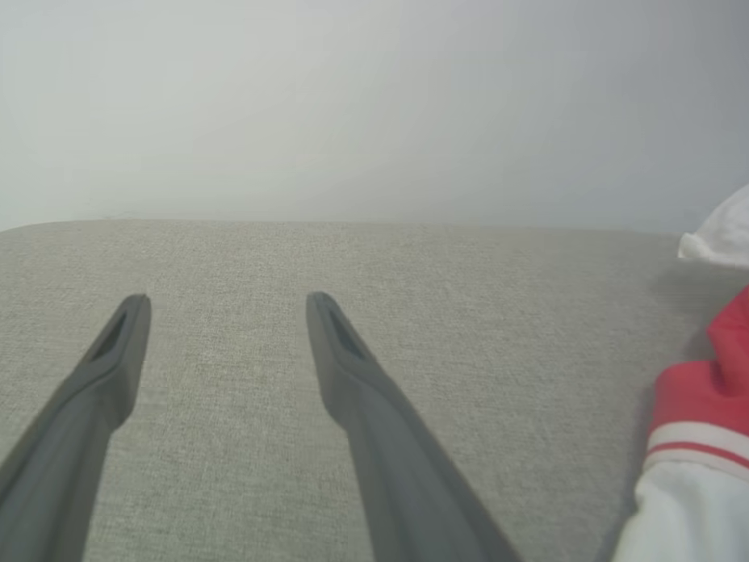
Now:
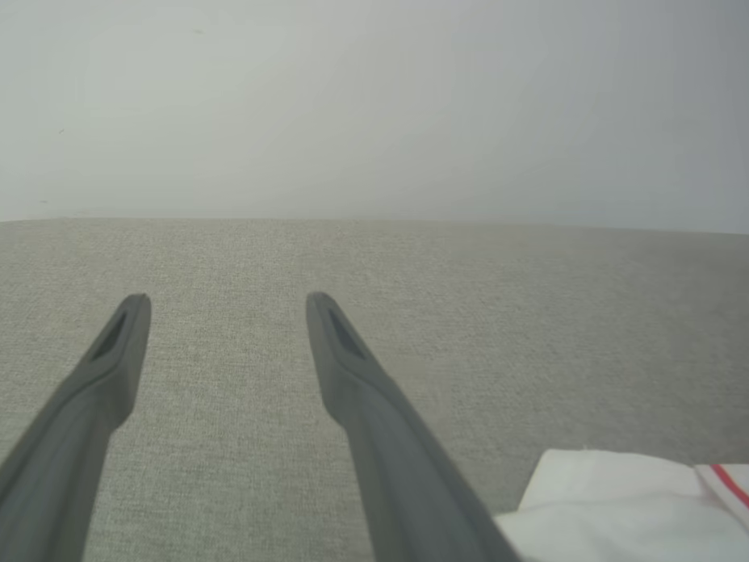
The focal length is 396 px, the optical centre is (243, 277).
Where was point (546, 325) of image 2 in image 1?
[662, 352]
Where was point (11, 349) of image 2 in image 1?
[65, 361]
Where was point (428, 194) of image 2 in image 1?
[494, 195]
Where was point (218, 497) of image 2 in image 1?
[299, 549]
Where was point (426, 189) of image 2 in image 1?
[492, 190]
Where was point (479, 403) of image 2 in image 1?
[596, 446]
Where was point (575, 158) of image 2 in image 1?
[663, 158]
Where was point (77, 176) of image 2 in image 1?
[124, 176]
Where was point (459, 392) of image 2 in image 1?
[571, 432]
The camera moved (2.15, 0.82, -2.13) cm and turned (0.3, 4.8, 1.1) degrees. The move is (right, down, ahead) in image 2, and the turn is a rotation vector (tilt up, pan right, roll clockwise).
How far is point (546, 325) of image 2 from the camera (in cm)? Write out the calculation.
Match in image 1: (662, 352)
Lens distortion: too large to triangulate
Estimated depth ≈ 24.8 cm
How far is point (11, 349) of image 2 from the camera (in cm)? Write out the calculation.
Match in image 1: (65, 361)
Lens distortion: small
Corrected for the turn = (65, 361) rotated by (-0.3, -4.8, -1.1) degrees = (25, 371)
Parallax in y = 371 − 349 = 22 px
Pixels from centre = 371 − 277 = 94 px
Depth = (focal length × move down − pixels from centre × move ahead) / parallax = (396 × 0.82 − 94 × (-2.13)) / 22 = (324.72 − (-200.22)) / 22 = 524.94 / 22 = 23.9 cm
